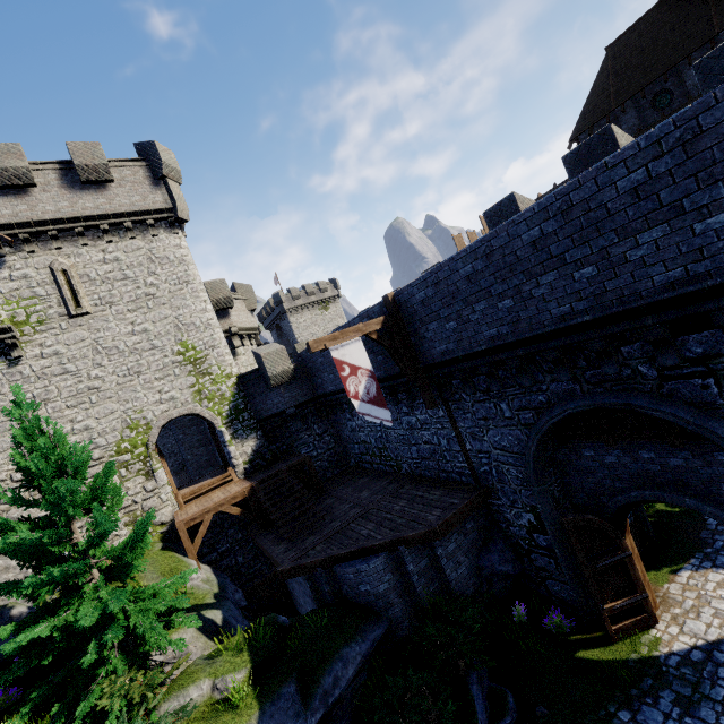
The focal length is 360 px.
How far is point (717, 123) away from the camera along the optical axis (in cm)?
502

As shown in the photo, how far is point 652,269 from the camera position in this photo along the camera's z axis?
613 cm

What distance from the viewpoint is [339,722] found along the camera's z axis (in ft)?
28.5

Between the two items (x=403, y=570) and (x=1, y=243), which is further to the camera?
(x=1, y=243)

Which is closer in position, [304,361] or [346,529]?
[346,529]

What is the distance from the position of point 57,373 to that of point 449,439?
54.7 ft

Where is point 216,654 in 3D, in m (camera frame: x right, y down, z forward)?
(-3.76, 7.57, 9.37)

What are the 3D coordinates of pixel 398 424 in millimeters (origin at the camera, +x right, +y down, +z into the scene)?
(1519, 2595, 14961)

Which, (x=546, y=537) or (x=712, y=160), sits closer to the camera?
(x=712, y=160)

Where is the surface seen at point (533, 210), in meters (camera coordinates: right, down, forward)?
(3.50, -3.08, 7.39)

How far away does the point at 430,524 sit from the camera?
10.8 metres

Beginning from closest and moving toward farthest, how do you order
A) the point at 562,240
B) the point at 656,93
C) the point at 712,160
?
the point at 712,160 → the point at 562,240 → the point at 656,93

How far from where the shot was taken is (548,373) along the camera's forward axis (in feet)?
29.0

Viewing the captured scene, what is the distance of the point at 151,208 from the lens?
1831cm

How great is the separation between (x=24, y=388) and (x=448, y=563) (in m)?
17.9

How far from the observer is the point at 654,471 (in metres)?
8.52

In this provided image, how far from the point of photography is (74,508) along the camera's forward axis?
8.80 metres

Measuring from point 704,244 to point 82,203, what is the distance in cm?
2231

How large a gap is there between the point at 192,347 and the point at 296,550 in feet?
37.0

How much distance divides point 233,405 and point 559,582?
1555 centimetres

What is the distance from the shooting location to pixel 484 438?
11281mm

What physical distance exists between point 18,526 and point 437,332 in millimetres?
11338

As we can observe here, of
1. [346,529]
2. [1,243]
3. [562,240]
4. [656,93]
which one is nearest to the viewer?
[562,240]
